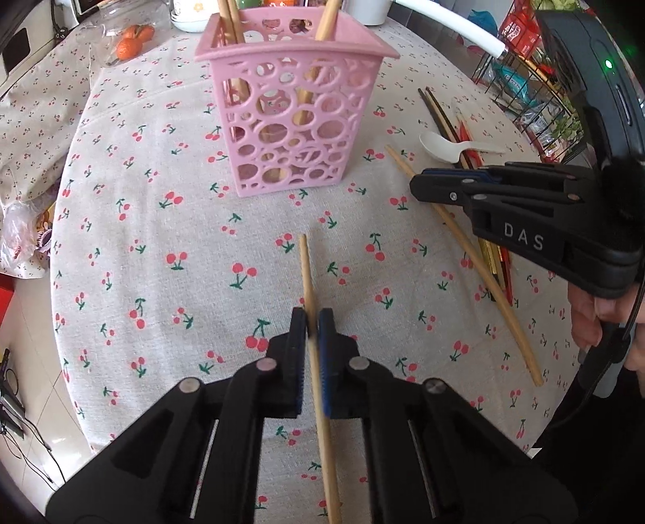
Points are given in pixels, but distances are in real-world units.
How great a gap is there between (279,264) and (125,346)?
0.109 m

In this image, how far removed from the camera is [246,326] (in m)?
0.126

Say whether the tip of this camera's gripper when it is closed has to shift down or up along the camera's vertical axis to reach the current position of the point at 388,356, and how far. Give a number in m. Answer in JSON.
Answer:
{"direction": "down", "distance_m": 0.024}

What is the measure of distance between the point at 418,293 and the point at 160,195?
0.603 ft

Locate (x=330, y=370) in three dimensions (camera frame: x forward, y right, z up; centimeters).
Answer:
(7.6, 0.6, -3.9)

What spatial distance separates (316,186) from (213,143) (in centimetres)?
8.8

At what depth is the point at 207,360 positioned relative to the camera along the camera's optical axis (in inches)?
4.56

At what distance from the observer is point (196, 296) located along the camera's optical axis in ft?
0.419

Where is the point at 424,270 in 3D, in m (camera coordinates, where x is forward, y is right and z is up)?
(0.150, 0.074, -0.011)

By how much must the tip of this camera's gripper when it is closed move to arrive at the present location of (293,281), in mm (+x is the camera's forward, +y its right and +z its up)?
(7, -10, 19)

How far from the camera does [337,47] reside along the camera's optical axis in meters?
0.066

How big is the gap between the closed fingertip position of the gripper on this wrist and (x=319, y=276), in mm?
25

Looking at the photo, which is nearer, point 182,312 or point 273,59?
point 273,59

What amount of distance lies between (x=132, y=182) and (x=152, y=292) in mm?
89

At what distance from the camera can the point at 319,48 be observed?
2.60 inches

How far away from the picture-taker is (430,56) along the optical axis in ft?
0.960

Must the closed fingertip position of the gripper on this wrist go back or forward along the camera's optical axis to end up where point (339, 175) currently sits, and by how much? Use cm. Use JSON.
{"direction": "forward", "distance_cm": 2.2}

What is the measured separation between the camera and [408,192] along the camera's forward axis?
0.170 m

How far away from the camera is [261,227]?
14.7 cm

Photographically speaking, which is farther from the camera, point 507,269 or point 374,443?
point 507,269

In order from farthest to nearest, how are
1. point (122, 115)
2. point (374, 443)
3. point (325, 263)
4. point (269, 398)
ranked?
point (122, 115) > point (325, 263) > point (269, 398) > point (374, 443)

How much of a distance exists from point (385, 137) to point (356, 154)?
40mm

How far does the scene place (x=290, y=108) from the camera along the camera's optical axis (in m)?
0.095

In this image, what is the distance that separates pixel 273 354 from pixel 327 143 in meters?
0.105

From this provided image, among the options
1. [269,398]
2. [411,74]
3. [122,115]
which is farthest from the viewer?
[411,74]

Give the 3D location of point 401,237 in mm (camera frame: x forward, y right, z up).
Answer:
(156, 60, 11)

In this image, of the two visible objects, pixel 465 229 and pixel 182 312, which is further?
pixel 465 229
